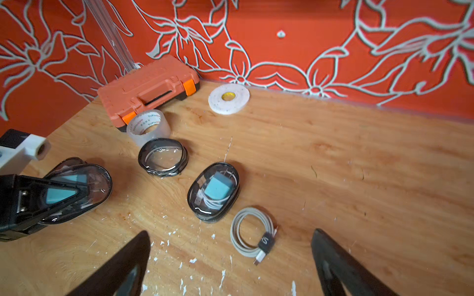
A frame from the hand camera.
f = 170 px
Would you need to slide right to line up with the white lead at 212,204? No.
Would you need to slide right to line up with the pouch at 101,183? No.
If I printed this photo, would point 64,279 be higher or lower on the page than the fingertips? Lower.
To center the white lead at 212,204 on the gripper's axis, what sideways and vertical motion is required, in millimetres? Left by 35 mm; down by 128 mm.
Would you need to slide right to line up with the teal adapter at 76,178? No.
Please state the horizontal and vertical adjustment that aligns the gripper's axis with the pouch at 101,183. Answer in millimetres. Left by 231 mm; down by 99 mm.
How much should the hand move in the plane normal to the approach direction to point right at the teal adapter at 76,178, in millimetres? Left by 254 mm; down by 78 mm.
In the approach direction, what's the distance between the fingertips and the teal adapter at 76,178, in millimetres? Around 153 mm.
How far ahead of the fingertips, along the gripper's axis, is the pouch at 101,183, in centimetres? Around 16.7 cm.
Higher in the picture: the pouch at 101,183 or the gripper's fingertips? The pouch at 101,183.
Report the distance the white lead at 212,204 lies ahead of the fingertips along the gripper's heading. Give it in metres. Around 0.152 m.
